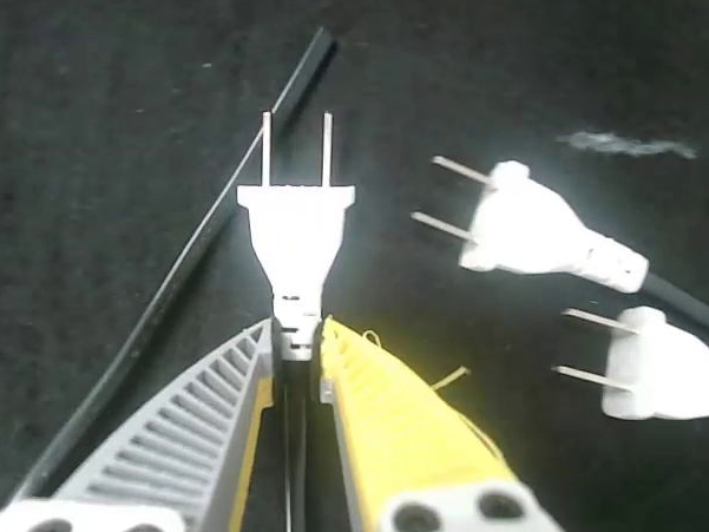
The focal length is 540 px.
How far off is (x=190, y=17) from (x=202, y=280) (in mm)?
52

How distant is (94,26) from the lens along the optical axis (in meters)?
0.104

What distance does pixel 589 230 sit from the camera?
101 millimetres

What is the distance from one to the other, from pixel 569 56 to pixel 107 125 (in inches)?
3.62

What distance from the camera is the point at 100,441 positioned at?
0.106 metres

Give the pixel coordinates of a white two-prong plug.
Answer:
[296, 234]

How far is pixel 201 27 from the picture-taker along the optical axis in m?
0.104

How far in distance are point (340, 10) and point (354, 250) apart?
0.048 meters

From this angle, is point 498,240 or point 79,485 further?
point 498,240

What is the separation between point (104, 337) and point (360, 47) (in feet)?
0.252

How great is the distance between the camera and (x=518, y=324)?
0.109 metres

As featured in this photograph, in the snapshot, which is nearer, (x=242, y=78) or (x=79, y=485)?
(x=79, y=485)

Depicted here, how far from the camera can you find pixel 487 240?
105 millimetres

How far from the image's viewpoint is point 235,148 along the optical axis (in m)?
0.105

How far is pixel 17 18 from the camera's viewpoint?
4.06 inches

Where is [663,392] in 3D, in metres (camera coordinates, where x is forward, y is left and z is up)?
(0.107, -0.060, -0.025)

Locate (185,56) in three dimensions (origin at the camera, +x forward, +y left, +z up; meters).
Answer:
(0.104, 0.033, 0.041)
